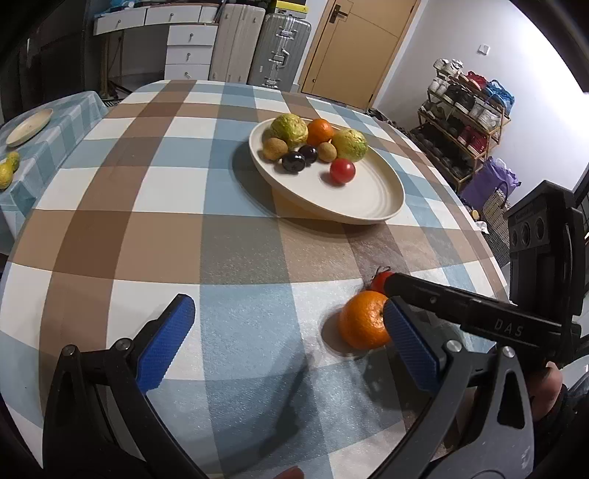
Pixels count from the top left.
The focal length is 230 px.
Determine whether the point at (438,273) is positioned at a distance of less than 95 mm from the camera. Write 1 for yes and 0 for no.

0

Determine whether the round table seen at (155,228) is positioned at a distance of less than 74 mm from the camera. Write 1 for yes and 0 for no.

0

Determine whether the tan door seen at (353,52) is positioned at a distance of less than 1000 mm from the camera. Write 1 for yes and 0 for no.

0

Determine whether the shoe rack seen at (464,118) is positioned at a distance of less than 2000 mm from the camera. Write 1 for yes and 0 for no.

1

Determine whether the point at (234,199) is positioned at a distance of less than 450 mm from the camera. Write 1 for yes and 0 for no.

1

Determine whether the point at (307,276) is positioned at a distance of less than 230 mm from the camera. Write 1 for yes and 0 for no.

1

